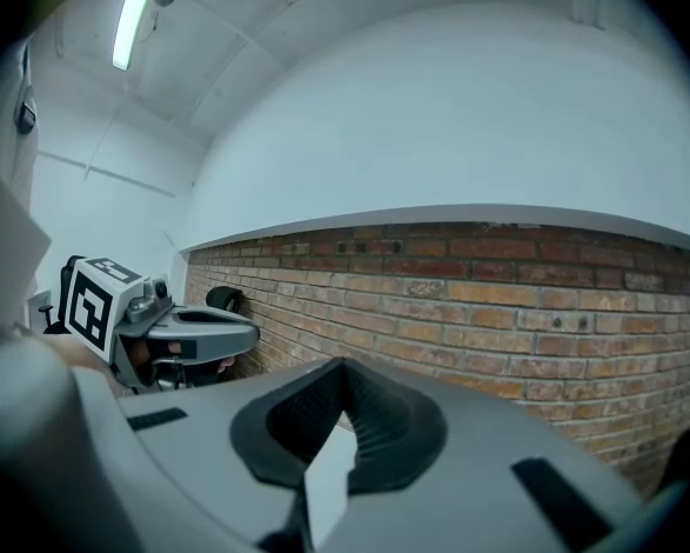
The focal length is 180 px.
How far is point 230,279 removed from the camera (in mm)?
989

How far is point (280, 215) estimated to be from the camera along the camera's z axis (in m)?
0.563

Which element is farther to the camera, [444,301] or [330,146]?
[330,146]

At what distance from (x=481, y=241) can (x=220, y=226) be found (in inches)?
45.11

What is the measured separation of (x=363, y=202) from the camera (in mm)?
405

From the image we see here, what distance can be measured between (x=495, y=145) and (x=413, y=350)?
53.2 centimetres

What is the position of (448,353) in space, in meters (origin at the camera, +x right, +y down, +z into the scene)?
(0.259, 0.196, 0.389)

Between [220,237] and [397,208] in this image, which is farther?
[220,237]

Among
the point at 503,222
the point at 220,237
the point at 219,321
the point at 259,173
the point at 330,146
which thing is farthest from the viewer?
the point at 220,237

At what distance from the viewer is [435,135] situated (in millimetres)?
326

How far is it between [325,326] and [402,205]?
0.443m

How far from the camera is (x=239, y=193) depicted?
775 mm

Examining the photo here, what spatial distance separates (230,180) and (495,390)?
1.453 m

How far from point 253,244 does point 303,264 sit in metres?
0.414

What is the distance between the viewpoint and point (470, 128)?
0.283 metres

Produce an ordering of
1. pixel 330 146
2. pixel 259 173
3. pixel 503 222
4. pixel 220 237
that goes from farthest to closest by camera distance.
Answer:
pixel 220 237, pixel 259 173, pixel 330 146, pixel 503 222

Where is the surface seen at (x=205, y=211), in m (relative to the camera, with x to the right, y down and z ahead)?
(-1.034, -0.475, 1.085)

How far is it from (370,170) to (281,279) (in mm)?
546

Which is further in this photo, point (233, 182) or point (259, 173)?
point (233, 182)

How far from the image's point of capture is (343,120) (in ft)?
1.565

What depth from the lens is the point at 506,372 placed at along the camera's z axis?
30.5cm

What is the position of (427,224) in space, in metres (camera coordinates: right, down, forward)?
(0.226, -0.145, 0.451)

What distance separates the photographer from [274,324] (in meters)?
0.727
